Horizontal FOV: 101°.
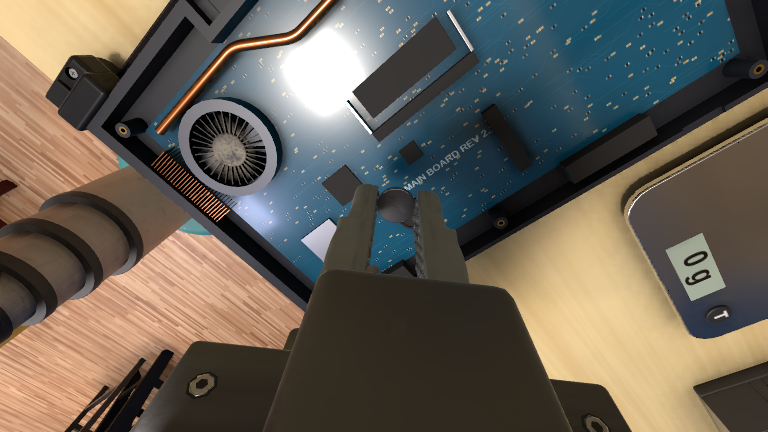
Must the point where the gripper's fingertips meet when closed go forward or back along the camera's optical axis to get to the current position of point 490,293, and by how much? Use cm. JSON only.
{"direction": "back", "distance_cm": 12.0}

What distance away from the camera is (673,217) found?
21.8 centimetres

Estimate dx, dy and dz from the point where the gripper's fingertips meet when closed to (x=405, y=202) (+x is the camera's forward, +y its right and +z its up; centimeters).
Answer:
(-0.4, 0.5, 0.0)

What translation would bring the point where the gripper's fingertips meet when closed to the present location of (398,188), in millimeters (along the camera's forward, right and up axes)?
(-6, 1, 7)

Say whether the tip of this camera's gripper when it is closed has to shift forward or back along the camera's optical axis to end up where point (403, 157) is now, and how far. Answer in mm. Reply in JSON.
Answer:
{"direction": "forward", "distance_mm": 39}

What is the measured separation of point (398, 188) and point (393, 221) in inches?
0.75

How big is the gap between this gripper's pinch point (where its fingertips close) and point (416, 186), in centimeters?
5.3

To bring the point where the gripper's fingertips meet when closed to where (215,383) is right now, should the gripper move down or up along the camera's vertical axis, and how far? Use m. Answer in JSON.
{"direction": "down", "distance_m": 0.036}

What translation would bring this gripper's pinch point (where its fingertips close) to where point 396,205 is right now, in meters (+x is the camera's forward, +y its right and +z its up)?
(-0.003, 0.000, -0.002)

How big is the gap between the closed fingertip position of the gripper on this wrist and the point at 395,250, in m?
0.082

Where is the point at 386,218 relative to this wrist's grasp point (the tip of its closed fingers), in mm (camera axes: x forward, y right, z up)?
(1, -5, -9)

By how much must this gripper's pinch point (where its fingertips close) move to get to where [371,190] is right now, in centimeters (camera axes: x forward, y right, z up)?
(-1.1, -1.3, 0.5)

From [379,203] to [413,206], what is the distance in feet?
0.058

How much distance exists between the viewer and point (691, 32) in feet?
0.555

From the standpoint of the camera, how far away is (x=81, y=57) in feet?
0.601

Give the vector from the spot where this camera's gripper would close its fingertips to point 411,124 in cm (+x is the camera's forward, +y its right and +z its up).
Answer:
(3.0, 1.1, 5.0)

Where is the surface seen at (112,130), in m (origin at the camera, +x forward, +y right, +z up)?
(0.201, -0.171, 0.054)

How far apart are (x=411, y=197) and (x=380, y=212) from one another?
1.8 centimetres

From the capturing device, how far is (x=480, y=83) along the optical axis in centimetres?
18.6

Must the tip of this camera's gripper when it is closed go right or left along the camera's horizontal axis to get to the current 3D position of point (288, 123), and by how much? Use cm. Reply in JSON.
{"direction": "left", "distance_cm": 6.7}
